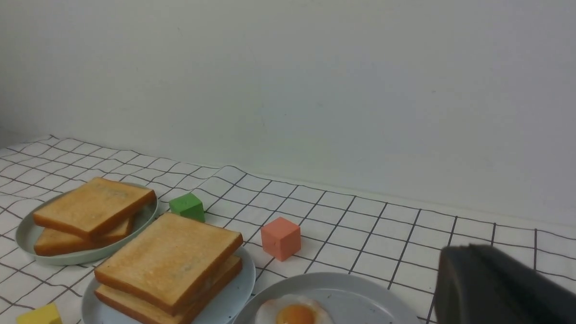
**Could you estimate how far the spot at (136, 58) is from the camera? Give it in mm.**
748 mm

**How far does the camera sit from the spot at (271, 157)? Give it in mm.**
717 mm

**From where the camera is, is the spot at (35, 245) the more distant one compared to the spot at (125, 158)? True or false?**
false

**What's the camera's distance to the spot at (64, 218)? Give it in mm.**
590 mm

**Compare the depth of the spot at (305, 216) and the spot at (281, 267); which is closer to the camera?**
the spot at (281, 267)

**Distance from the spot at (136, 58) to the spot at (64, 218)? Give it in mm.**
299 mm

